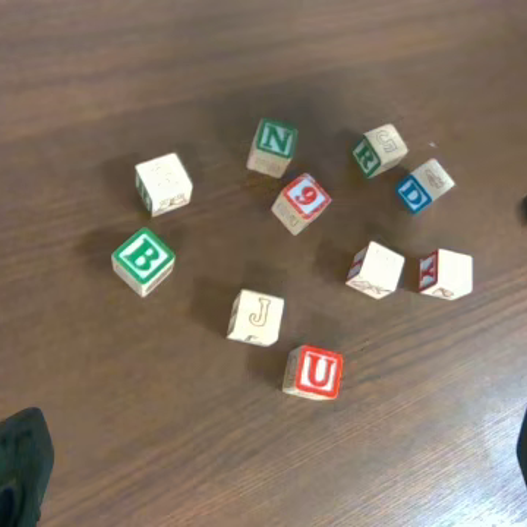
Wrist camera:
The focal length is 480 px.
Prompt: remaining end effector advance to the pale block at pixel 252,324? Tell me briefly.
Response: 197 mm or so.

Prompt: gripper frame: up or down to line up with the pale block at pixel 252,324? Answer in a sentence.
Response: To aim directly at the pale block at pixel 252,324, the end effector must shift, in its own frame, down.

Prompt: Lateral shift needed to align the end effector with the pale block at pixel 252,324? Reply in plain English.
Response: 23 mm to the left to line up with the pale block at pixel 252,324.

